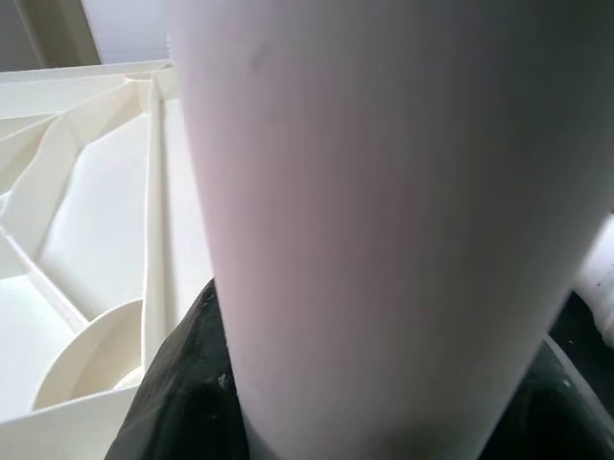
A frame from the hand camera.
Of pixel (66,141) and pixel (448,155), the one sitting further away is pixel (66,141).
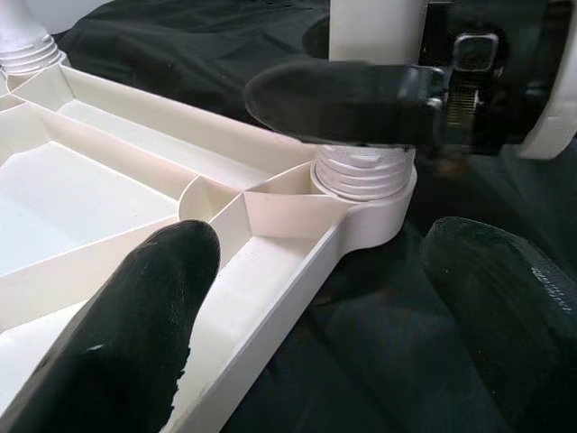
Of pixel (80,188) and pixel (327,301), the one sitting further away is pixel (80,188).
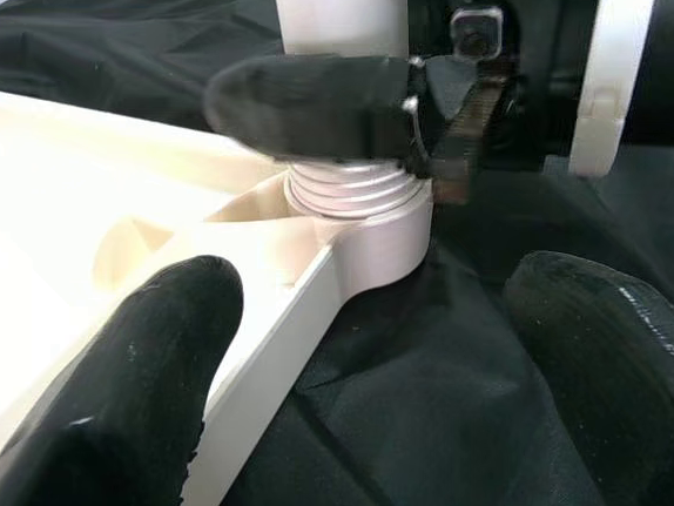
Of pixel (319,258) and pixel (604,54), the one sitting further away is pixel (319,258).
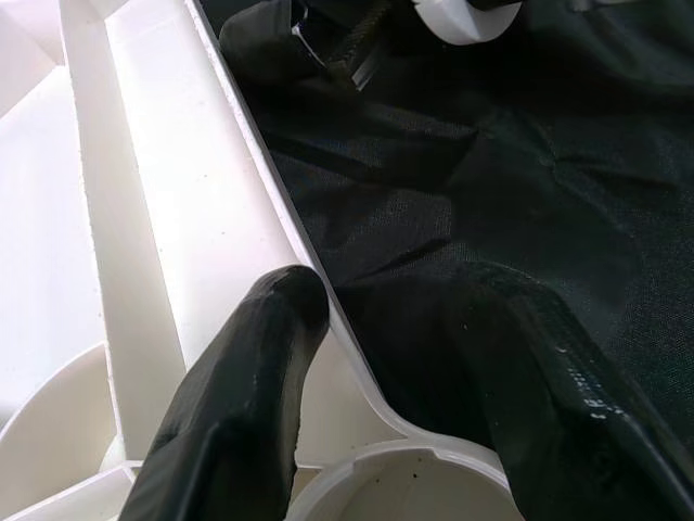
Of pixel (344,470) and pixel (30,157), the one sitting further away is pixel (30,157).
